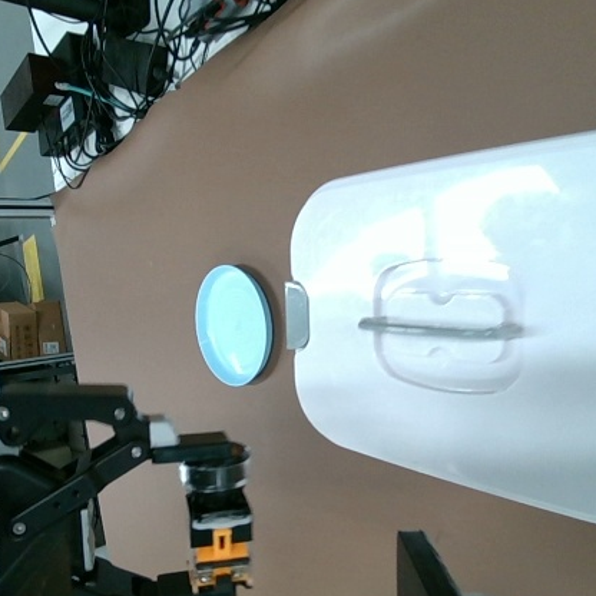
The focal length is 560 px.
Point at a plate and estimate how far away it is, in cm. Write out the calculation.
Position in the image: (232, 308)
Endpoints: (233, 265), (233, 386)
Size in pixels = 386 - 265 = 121 px
Physical size ≈ 18.7 cm
Distance = focal length × physical size / size in pixels = 560 × 18.7 / 121 = 86.5 cm
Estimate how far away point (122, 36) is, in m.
0.990
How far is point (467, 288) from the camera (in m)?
0.389
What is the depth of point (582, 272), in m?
0.327
